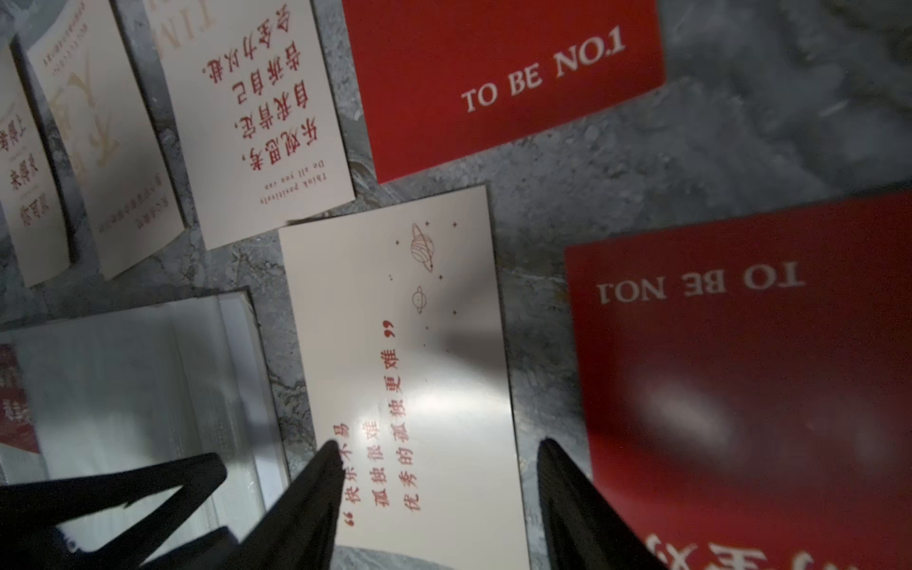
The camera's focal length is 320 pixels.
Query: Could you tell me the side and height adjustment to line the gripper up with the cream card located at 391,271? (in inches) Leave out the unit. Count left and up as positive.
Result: (+0.9, +1.3)
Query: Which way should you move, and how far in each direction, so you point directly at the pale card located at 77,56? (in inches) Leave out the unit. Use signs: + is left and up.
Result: (+8.6, +4.5)
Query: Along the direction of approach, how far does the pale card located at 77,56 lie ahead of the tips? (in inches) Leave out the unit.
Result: 6.3
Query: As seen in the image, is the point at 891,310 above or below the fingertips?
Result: above
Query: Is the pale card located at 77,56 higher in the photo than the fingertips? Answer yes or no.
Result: yes
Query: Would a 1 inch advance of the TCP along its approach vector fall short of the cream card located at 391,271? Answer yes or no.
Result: yes
